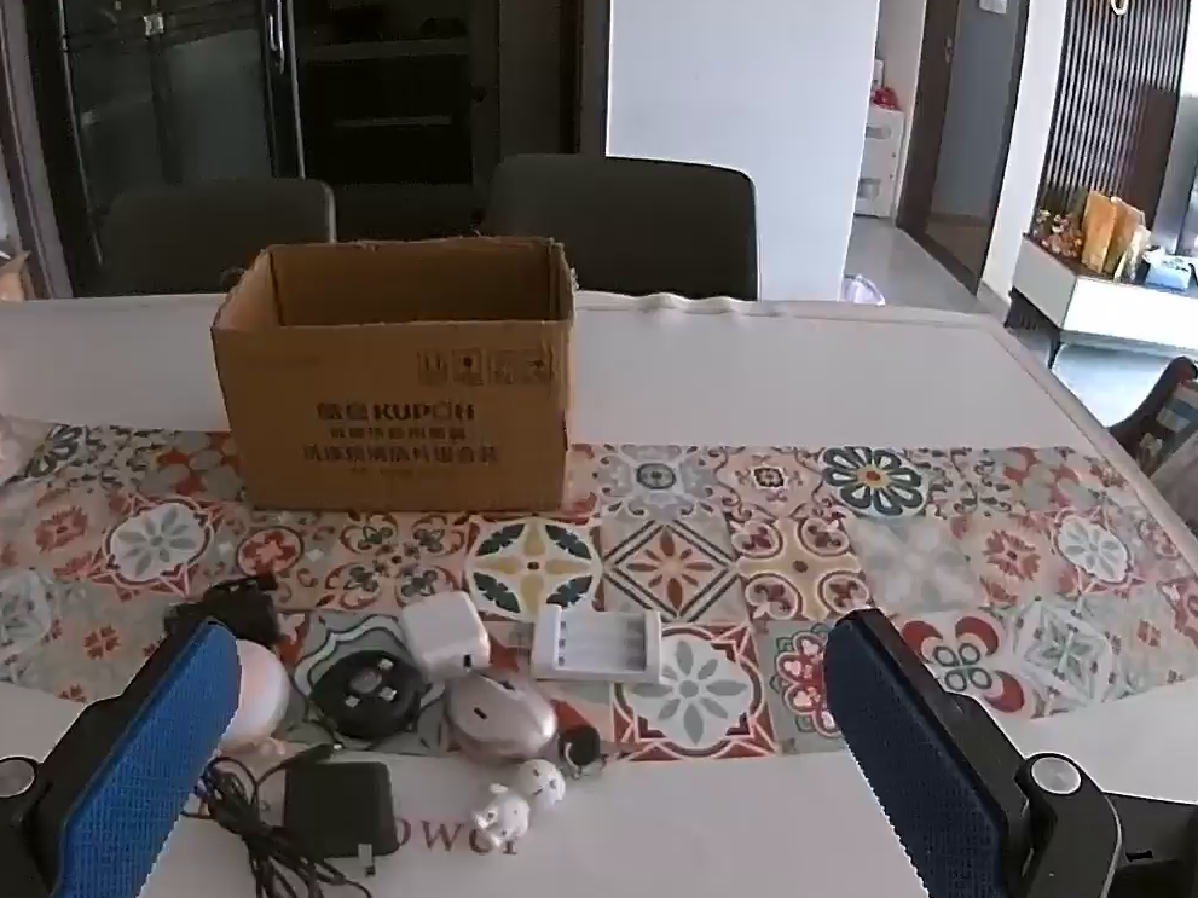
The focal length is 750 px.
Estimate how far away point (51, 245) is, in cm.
174.6
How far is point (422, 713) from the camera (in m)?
0.38
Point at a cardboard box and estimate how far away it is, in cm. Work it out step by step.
Location: (386, 376)
Endpoints: (219, 376), (570, 373)
Apparent size = sqrt((570 - 219)^2 + (376 - 373)^2) = 351 px
Real size ≈ 22.5 cm
Distance = focal length * real size / apparent size = 750 * 22.5 / 351 = 48.1 cm
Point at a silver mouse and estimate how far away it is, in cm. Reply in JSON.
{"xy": [501, 714], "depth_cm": 35.0}
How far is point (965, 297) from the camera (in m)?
2.76
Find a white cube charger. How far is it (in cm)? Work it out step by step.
Location: (446, 637)
Endpoints: (408, 647), (483, 624)
Apparent size = sqrt((483 - 408)^2 + (647 - 624)^2) = 78 px
Real size ≈ 4.4 cm
Distance = focal length * real size / apparent size = 750 * 4.4 / 78 = 42.3 cm
